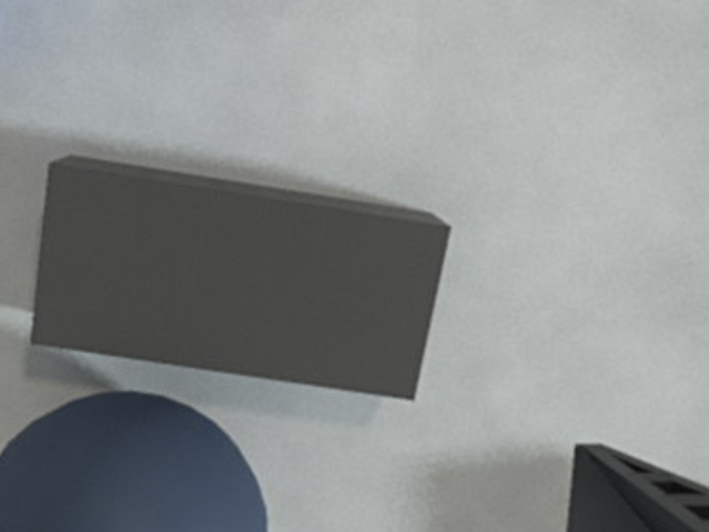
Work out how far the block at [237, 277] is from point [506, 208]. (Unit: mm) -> About 73 millimetres
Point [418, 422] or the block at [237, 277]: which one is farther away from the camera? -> Point [418, 422]
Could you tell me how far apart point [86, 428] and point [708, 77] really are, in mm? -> About 172 millimetres
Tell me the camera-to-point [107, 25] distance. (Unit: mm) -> About 186 millimetres
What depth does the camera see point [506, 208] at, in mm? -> About 208 millimetres
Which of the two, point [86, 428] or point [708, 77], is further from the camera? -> Point [708, 77]
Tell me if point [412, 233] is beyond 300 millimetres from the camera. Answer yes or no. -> No
